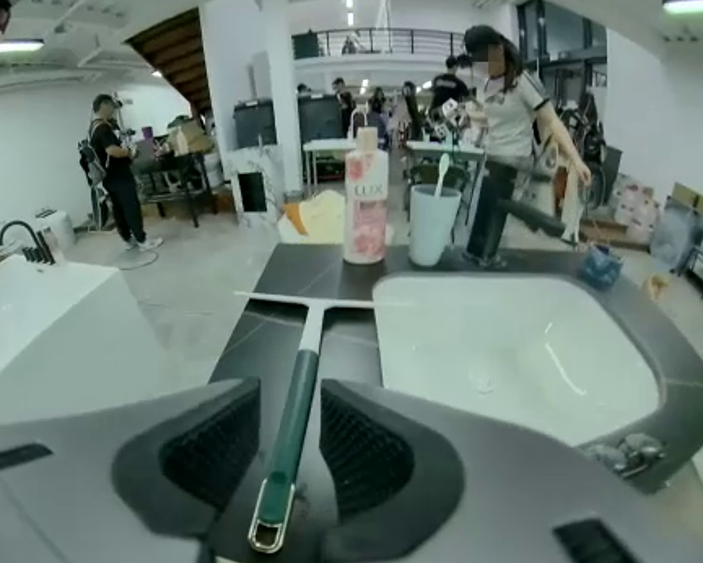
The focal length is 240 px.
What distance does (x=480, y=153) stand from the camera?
216.8 cm

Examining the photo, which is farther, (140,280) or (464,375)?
(140,280)

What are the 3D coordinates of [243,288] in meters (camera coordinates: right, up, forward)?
(-0.753, -0.062, 1.612)

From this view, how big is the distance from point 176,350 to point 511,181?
153.6cm

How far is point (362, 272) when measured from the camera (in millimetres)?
418

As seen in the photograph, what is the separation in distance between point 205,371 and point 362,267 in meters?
1.085

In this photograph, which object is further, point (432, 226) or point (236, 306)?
point (236, 306)

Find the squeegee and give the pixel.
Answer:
(306, 350)

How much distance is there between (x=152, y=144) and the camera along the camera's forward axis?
2.254 meters

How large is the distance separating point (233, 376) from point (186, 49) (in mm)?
4488

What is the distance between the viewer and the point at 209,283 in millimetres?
1630

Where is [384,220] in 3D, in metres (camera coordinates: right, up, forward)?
(0.058, 0.101, 0.412)

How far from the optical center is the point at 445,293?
38.6 centimetres

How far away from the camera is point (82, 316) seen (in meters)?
0.544

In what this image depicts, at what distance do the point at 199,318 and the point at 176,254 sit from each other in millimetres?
1053

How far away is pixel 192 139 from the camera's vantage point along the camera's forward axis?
2328mm

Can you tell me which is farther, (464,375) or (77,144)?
(77,144)

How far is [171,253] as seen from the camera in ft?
6.407
